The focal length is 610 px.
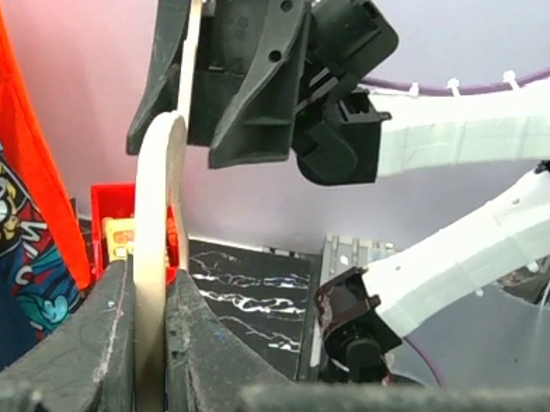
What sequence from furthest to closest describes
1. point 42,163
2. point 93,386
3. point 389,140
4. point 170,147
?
point 42,163, point 389,140, point 170,147, point 93,386

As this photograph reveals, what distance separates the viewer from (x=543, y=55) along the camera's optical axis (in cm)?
77.4

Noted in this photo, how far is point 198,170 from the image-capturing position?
2.956 feet

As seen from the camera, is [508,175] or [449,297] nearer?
[449,297]

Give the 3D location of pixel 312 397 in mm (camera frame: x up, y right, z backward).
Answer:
(-11, 2, -34)

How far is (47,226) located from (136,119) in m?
0.342

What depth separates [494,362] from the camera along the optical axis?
0.789 metres

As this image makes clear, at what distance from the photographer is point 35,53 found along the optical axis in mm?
822

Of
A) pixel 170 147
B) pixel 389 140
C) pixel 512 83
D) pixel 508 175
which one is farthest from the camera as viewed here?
pixel 508 175

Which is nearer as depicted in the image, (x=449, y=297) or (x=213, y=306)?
(x=449, y=297)

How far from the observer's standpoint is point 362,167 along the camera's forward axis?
500 millimetres

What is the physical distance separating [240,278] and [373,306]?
28.5 cm

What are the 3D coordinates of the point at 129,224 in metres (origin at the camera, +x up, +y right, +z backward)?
(-0.027, -0.207, -0.847)

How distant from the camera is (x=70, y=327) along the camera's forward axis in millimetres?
95

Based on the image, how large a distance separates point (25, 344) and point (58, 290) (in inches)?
2.70

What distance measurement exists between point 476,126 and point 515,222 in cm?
11.4

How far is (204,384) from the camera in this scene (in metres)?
0.075

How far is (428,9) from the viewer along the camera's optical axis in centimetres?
75.3

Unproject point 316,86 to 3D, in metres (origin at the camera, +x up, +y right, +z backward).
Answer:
(0.089, 0.029, -0.466)

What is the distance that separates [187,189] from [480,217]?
1.487 feet

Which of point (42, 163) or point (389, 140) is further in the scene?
point (42, 163)

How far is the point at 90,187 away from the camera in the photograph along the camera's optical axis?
935 mm
